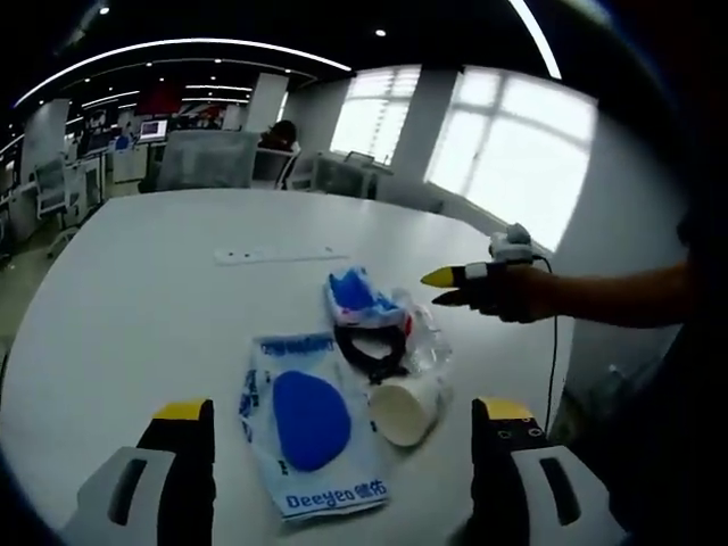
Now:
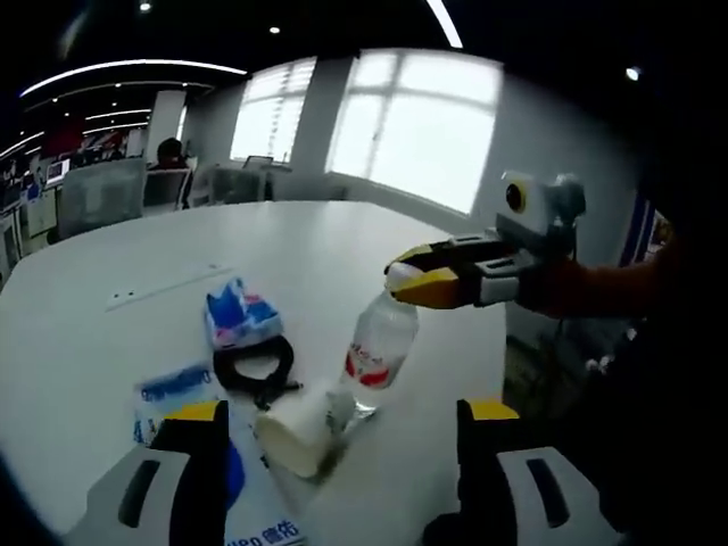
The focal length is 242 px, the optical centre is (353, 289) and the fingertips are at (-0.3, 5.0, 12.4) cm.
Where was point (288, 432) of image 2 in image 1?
[412, 402]
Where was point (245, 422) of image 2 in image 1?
[360, 391]
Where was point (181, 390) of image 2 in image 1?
[303, 352]
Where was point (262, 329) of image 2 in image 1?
[386, 316]
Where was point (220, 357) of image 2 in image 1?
[340, 332]
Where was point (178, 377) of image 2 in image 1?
[303, 339]
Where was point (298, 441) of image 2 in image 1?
[420, 410]
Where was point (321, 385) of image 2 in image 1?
[432, 372]
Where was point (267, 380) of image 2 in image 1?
[382, 360]
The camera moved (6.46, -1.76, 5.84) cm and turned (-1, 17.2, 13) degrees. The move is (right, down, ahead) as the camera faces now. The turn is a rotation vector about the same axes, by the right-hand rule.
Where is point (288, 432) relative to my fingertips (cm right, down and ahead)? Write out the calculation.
Match in image 1: (412, 402)
Lens distortion: too large to triangulate
Estimated depth ≈ 15.9 cm
Right of the camera ≈ -5.0 cm
Down from the camera ≈ 11.1 cm
Offset = (right, down, depth) − fingertips = (-5.0, 11.1, 15.9) − (-0.3, 5.0, 12.4) = (-4.7, 6.1, 3.5) cm
Is that point where the fingertips would close? no
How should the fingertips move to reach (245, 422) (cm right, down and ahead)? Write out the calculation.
Match in image 1: (360, 391)
Lens distortion: too large to triangulate
Estimated depth ≈ 20.3 cm
Right of the camera ≈ -11.1 cm
Down from the camera ≈ 13.6 cm
Offset = (right, down, depth) − fingertips = (-11.1, 13.6, 20.3) − (-0.3, 5.0, 12.4) = (-10.8, 8.6, 7.9) cm
Is that point where the fingertips would close? no
